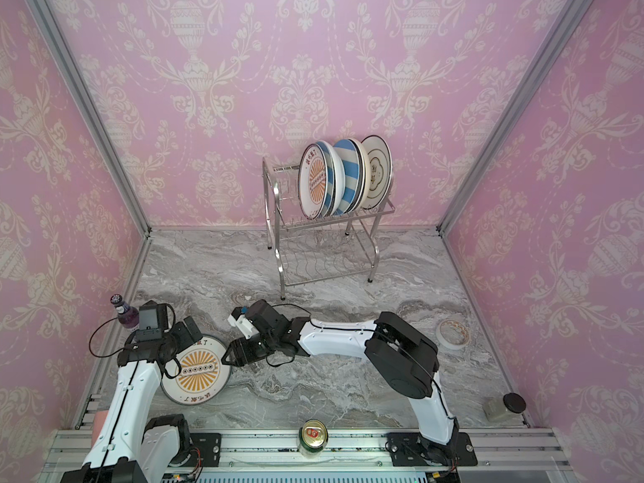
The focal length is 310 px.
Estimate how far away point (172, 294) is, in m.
1.046
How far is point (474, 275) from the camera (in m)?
1.098
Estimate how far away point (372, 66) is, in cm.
82.2
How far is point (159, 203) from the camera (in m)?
1.190
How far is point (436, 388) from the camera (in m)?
0.560
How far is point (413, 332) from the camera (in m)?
0.544
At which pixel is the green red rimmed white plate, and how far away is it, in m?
(368, 174), 0.773 m
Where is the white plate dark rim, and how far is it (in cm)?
(381, 160), 83.8 cm
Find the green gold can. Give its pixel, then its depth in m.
(313, 437), 0.677 m
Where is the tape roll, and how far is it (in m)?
(452, 334), 0.952 m
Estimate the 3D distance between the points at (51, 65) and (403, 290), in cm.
118.4
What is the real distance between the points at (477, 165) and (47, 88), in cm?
125.1
